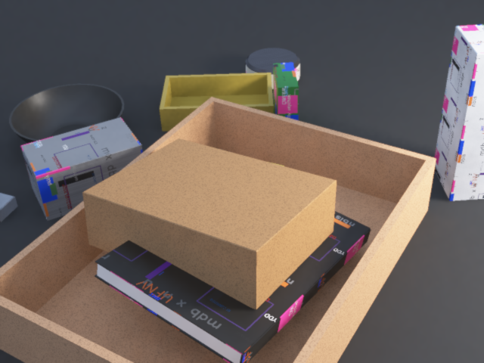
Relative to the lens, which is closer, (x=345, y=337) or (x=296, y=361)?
(x=296, y=361)

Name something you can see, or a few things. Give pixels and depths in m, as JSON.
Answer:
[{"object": "box", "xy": [77, 163], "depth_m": 0.794}]

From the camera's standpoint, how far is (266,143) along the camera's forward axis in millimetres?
873

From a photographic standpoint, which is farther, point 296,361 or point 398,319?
point 398,319

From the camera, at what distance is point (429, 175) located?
759 millimetres

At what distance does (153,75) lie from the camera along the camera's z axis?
1107 millimetres

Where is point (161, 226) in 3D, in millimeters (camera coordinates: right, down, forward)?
(-73, 41, 622)

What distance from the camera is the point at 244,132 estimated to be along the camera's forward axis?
883 millimetres

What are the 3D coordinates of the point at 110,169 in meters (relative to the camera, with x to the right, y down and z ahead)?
(-0.158, -0.014, 0.819)

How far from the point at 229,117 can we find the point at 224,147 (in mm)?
51

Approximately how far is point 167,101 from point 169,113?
0.044 meters

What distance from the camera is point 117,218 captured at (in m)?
0.651

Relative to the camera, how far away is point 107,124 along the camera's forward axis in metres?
0.861

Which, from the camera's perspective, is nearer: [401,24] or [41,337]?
[41,337]

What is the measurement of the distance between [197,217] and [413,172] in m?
0.287

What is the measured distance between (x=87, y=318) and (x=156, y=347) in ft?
0.272

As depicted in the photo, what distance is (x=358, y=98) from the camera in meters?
1.023

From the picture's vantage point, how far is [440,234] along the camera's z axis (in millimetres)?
772
